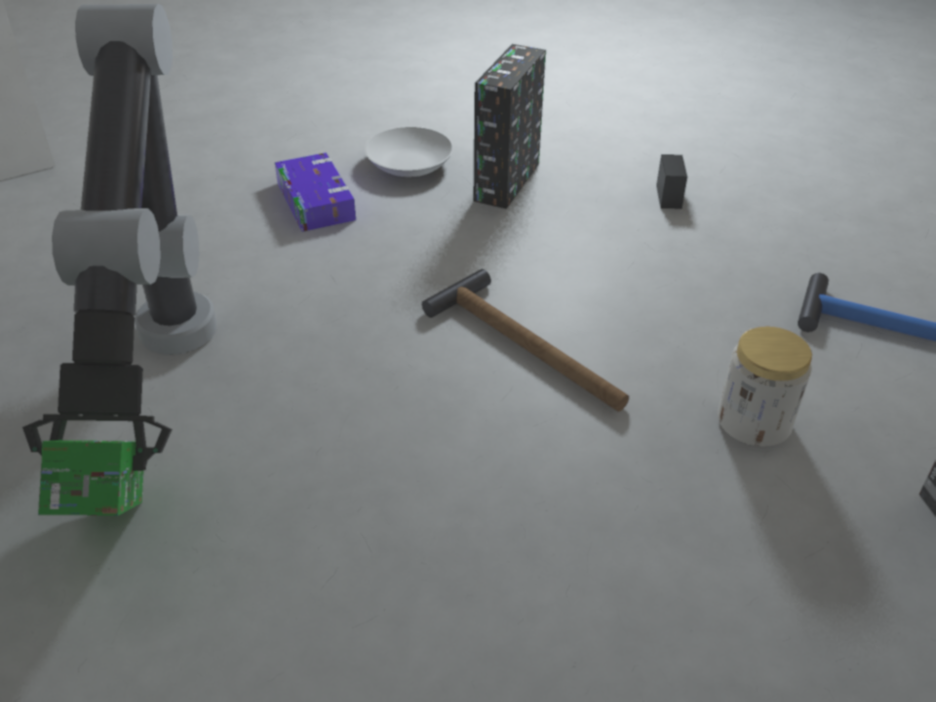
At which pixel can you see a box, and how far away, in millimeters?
(508, 124), 1426 millimeters

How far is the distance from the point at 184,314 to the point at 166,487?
26.2 centimetres

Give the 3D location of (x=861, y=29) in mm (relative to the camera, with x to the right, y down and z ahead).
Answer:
(871, -711, 2085)

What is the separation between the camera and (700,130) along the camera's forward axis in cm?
173.0

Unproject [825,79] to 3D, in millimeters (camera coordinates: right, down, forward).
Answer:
(719, -546, 1894)

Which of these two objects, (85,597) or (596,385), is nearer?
(85,597)

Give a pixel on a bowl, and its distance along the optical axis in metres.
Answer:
(409, 150), 1.657 metres

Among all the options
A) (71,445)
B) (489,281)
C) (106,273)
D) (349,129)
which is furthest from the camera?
(349,129)

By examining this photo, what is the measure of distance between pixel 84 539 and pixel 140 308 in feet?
1.185

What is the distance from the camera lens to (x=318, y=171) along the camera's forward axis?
1533 mm

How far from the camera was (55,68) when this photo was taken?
1912 mm

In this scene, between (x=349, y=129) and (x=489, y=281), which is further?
(x=349, y=129)

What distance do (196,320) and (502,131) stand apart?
0.541 metres

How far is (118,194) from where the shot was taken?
985 millimetres

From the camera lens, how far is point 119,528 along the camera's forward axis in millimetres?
1033

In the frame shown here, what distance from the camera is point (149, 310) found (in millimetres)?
1245

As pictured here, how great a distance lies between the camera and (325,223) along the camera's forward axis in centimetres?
147.8

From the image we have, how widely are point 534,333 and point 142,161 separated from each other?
0.530m

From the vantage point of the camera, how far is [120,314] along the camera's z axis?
96.5 cm
